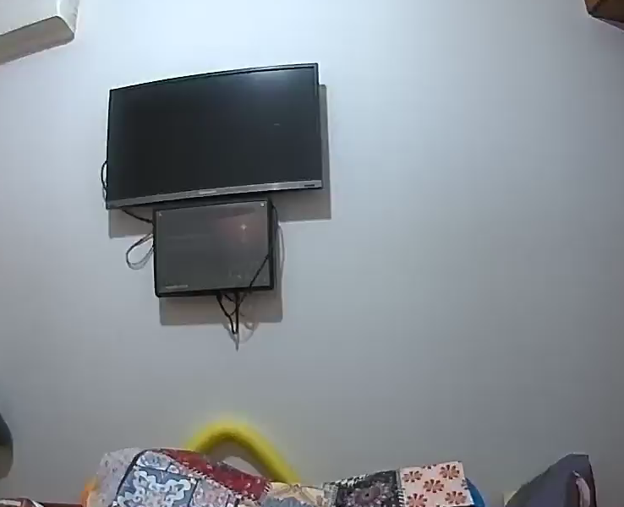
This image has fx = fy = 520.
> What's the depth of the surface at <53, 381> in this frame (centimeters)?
170.9 cm.
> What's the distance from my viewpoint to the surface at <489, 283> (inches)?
Roughly 65.7 in from the viewpoint.
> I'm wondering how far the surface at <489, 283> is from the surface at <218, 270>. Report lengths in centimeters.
The distance is about 88.2 cm.
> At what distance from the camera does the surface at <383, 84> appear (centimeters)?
174.7 cm or so.
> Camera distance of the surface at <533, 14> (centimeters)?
Approximately 175.4 cm.
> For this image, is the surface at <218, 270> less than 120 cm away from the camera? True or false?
False
